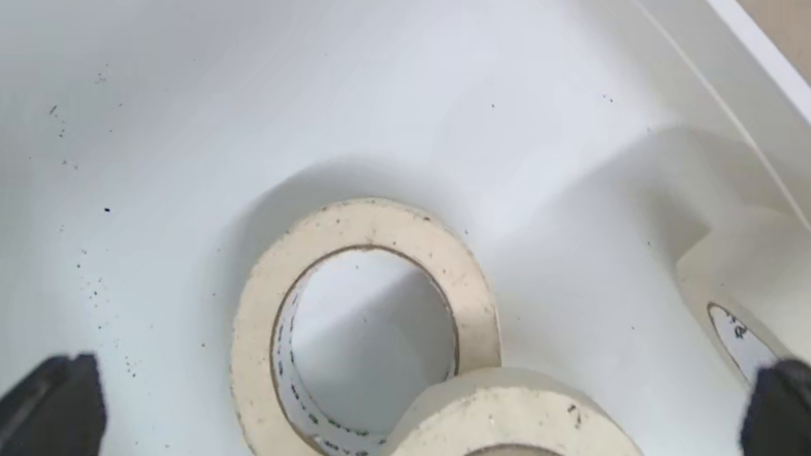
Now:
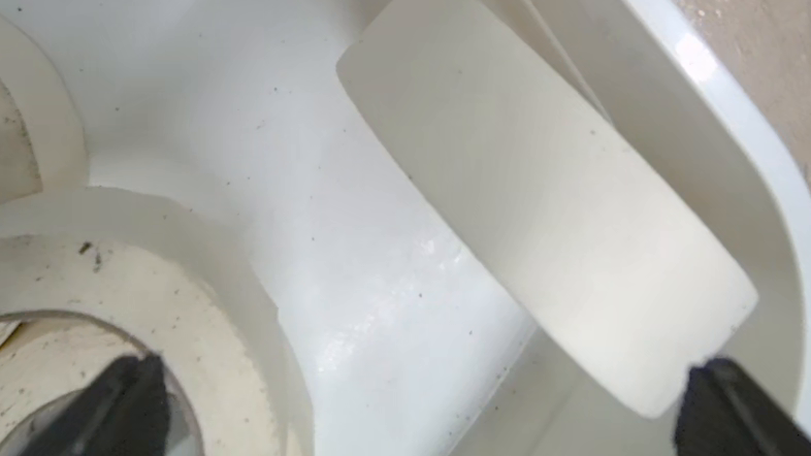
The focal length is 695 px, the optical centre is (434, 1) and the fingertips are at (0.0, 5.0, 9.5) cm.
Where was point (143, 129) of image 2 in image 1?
[533, 336]
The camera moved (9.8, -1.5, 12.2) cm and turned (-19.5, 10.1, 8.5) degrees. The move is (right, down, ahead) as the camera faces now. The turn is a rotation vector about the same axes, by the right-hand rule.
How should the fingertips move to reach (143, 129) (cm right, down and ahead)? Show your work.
Same point in image 1: (533, 336)
Lens distortion: small
Without the rotation = (533, 336) rotated by (19.5, -10.1, -8.5) degrees = (433, 67)
Shift in x = 433 - 143 = 290 px
Pixels from centre = 433 - 434 = -1 px
Depth = (focal length * move right - pixels from centre * move ahead) / shift = (695 * 9.8 - (-1) * 12.2) / 290 = (6811 - (-12.2)) / 290 = 6823.2 / 290 = 23.5 cm
Right of the camera ≈ -9.8 cm
Down from the camera ≈ 4.1 cm
Offset = (right, down, depth) - fingertips = (-9.8, 4.1, 23.5) - (0.0, 5.0, 9.5) = (-9.8, -0.9, 14.0) cm
Between the fingers? no
